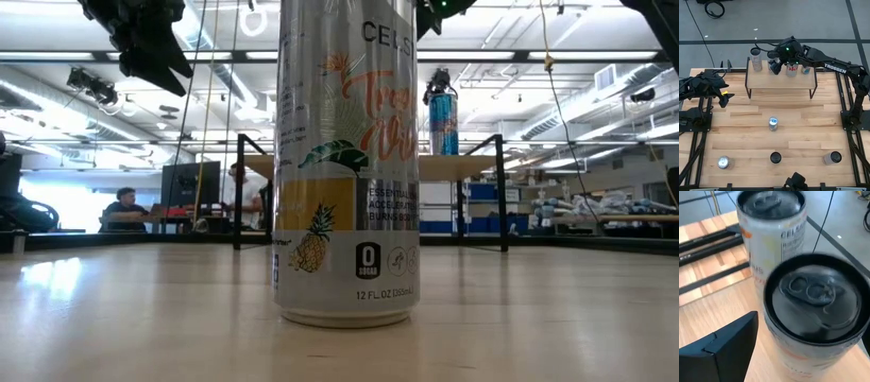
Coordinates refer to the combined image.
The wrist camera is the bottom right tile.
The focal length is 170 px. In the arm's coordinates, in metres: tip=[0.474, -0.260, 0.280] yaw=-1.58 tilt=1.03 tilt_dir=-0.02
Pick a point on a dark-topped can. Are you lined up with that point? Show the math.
Dark-topped can: pixel (812, 316)
Where the gripper would land, going straight down: (810, 317)
Offset right in the image ≈ -0.002 m
Offset up in the image ≈ -0.013 m
Image right, in the arm's axes = (cos(yaw), sin(yaw)) = (cos(-1.58), sin(-1.58)) = (-0.009, -1.000)
Image up, in the arm's axes = (-sin(yaw), cos(yaw)) = (1.000, -0.009)
Move = offset right × image right + offset up × image up = -0.002 × (-0.009, -1.000) + (-0.013) × (1.000, -0.009) = (-0.013, 0.002) m
Target = tip + move = (0.474, -0.260) + (-0.013, 0.002) = (0.461, -0.258) m
Length of the move = √((-0.013)² + 0.002²) = 0.013 m
Lined up (within 0.02 m)? 0.013 < 0.02, so yes
